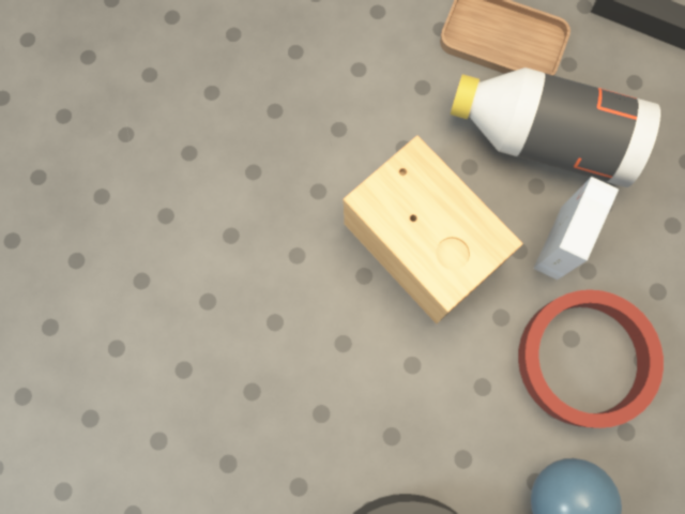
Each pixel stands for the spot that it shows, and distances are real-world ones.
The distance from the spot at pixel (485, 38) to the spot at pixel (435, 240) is 19.7cm.
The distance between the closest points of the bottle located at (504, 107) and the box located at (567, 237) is 1.9cm.
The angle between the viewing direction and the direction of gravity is 12 degrees.
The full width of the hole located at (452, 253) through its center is 2.2cm.
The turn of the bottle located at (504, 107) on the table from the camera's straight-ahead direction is 69 degrees.
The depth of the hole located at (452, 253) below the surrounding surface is 0.4cm.
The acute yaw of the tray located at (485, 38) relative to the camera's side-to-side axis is 22 degrees.
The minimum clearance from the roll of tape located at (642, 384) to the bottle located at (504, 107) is 7.8cm.
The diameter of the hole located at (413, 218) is 0.5cm.
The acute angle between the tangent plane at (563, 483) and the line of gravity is 47 degrees.
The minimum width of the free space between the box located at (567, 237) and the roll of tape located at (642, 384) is 1.3cm.
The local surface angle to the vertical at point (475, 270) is 90 degrees.
